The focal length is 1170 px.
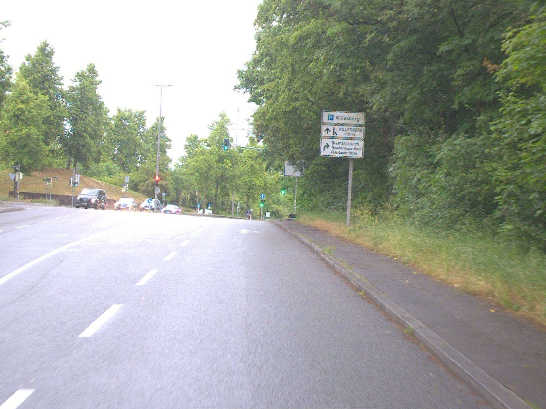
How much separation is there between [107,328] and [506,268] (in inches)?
239

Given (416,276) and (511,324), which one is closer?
(511,324)

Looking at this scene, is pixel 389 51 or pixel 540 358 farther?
pixel 389 51

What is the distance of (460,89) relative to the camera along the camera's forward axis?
28121 mm

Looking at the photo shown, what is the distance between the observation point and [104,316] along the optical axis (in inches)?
512

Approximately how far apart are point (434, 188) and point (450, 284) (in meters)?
9.94

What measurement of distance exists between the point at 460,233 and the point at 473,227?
2.26 meters

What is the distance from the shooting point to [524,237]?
19486 millimetres

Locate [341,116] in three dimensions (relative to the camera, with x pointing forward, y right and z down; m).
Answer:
(40.17, 2.37, -3.00)

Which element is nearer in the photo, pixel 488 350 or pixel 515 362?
pixel 515 362

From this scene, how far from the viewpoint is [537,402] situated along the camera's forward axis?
25.5 feet

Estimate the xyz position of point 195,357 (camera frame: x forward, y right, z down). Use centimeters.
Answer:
(1014, -67, 131)

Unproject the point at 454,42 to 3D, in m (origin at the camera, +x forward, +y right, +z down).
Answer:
(25.51, 3.97, -3.53)

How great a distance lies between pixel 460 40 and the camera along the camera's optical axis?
28266mm

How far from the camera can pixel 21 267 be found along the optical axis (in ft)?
64.4

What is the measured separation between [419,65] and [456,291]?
17.0 meters

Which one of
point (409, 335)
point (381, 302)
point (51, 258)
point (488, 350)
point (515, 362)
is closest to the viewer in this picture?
point (515, 362)

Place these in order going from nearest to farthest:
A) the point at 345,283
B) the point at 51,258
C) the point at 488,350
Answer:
1. the point at 488,350
2. the point at 345,283
3. the point at 51,258

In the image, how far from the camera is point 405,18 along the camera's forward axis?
96.6ft

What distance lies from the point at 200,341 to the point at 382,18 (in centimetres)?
1911

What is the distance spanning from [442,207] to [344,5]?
235 inches

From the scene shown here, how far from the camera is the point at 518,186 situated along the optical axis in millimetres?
20197

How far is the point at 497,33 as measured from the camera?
82.5 ft
